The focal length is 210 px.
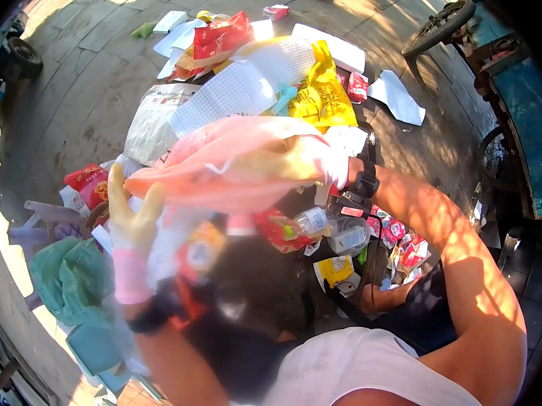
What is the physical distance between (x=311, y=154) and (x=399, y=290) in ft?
1.411

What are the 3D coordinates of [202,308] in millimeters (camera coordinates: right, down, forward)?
(-199, 307, 530)

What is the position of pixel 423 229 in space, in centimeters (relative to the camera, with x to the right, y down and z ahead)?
(25.0, 3.9, 27.1)

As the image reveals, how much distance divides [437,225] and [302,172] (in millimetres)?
234

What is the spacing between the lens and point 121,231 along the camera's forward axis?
0.215 meters

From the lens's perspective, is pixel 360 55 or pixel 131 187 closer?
pixel 131 187

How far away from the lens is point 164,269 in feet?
1.677

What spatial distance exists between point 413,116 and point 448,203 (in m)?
0.648

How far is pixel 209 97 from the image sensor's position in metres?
0.489

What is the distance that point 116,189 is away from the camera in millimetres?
234

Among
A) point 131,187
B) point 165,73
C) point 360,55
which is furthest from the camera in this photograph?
point 360,55

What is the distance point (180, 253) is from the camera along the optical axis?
0.517 m

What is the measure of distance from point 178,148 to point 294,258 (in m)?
0.486

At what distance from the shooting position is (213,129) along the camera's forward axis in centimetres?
27.7

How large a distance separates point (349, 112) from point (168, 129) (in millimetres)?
545

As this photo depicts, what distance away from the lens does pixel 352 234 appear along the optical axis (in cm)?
62.4

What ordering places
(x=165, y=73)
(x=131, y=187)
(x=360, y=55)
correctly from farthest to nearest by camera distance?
(x=360, y=55) > (x=165, y=73) > (x=131, y=187)

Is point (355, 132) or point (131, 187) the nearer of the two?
point (131, 187)

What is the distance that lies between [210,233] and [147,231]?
29.7cm

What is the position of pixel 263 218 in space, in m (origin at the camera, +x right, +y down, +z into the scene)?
(-0.019, 0.042, 0.552)

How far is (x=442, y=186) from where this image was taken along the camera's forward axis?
0.705m

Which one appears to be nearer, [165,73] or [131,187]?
[131,187]

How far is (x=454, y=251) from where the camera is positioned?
207 millimetres
